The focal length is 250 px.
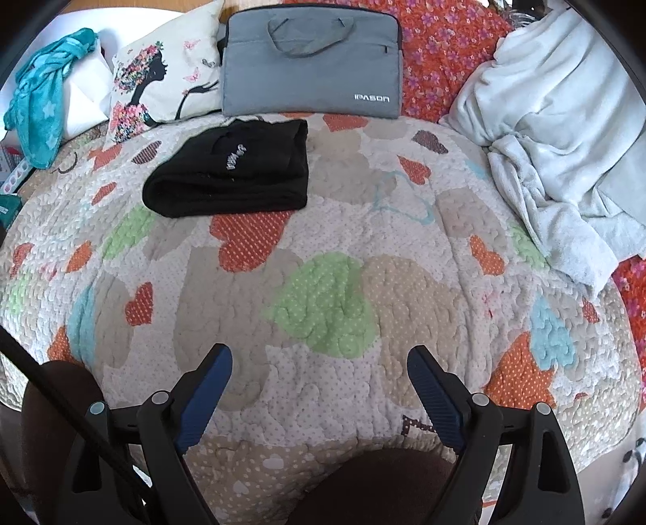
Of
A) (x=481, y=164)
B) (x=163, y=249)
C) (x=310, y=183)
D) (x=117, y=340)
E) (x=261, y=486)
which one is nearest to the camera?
(x=261, y=486)

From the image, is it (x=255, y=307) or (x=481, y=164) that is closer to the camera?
(x=255, y=307)

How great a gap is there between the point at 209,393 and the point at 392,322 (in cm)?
14.9

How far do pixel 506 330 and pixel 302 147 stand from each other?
1.019ft

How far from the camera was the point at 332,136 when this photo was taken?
36.5 centimetres

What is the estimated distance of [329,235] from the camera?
0.24m

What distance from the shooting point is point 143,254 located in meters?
0.23

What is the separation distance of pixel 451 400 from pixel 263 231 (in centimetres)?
22.4

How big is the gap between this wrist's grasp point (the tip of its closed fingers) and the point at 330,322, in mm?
61

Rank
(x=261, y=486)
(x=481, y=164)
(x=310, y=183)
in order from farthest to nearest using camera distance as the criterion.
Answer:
(x=481, y=164)
(x=310, y=183)
(x=261, y=486)

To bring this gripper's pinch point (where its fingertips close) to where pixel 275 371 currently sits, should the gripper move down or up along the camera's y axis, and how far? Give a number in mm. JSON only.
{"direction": "down", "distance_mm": 31}

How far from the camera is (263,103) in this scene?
1.354 ft

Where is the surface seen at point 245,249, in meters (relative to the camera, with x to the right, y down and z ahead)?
(-0.071, -0.028, 0.231)

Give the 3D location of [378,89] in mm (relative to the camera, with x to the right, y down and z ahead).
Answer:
(119, -384, 389)

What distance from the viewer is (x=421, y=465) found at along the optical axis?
0.379ft

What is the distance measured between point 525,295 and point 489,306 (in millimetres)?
64

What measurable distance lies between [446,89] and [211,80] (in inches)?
22.11

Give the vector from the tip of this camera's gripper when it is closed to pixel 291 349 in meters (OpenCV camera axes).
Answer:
(-0.022, 0.016, 0.050)

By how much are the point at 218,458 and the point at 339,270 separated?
7.45 inches

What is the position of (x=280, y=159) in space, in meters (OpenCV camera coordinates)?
(-0.043, -0.131, 0.248)

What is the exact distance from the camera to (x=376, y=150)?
348 millimetres

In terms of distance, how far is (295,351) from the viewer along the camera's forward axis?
7.01 inches

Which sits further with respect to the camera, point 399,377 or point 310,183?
point 310,183

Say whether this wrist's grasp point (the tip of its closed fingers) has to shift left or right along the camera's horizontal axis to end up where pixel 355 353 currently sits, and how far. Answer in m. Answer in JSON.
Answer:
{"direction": "right", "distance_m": 0.026}

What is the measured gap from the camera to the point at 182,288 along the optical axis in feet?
0.67

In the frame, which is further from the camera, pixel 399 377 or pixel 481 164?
pixel 481 164

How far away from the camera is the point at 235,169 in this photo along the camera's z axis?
0.23 m
